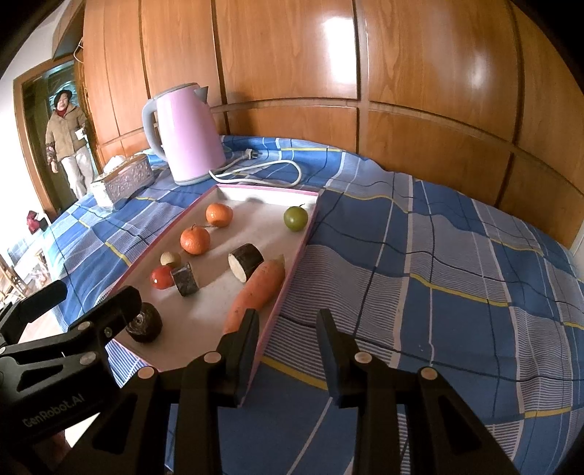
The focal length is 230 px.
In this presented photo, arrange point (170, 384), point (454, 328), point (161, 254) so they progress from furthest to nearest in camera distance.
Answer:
point (161, 254) > point (454, 328) > point (170, 384)

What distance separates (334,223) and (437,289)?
172mm

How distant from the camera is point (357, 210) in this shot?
345mm

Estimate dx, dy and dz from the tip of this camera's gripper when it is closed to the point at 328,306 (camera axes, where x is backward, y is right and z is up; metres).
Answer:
(-0.077, 0.038, -0.012)

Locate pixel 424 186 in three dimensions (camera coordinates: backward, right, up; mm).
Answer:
(-404, 298, 147)

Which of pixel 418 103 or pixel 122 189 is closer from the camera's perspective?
pixel 418 103

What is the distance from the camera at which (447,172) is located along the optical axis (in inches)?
15.78

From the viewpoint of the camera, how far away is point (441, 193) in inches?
15.12

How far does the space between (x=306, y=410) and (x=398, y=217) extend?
305 mm

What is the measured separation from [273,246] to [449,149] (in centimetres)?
45.2

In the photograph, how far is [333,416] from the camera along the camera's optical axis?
0.454 feet

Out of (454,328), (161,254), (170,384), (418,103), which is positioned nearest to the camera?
(170,384)

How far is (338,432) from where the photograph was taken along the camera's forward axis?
0.127m

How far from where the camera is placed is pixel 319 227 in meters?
0.313

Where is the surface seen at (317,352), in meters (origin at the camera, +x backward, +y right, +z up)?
(-0.181, 0.026, -0.084)

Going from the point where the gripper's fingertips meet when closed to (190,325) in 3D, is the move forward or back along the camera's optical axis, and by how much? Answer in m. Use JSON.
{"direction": "forward", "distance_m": 0.076}

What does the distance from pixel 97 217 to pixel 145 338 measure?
1.703 feet

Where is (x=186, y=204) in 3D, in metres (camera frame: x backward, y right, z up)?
(-0.406, -0.198, 0.101)

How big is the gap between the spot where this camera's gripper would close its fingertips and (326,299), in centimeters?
9.3

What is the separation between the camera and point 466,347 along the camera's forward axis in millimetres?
161

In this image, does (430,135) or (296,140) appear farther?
(296,140)

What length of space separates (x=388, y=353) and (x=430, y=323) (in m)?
0.074

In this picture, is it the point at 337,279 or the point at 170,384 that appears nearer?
the point at 170,384

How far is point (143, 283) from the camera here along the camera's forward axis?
0.807 ft

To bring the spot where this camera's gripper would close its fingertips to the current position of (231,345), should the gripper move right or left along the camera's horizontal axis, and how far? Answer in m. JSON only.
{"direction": "left", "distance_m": 0.024}

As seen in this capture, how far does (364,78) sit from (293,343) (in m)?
0.522

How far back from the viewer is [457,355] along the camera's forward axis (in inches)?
6.17
